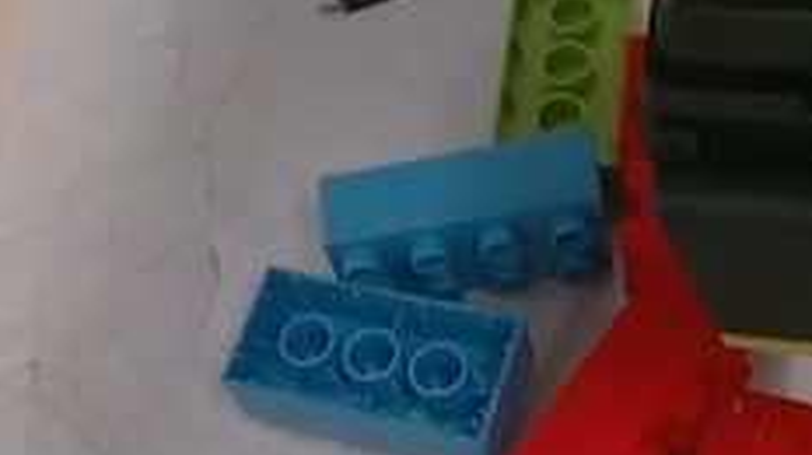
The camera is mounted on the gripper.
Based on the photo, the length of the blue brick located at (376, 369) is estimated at 67 mm.
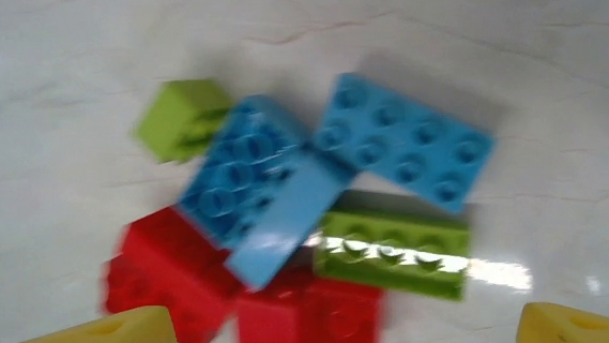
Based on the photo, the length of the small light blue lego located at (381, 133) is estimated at 62 mm.
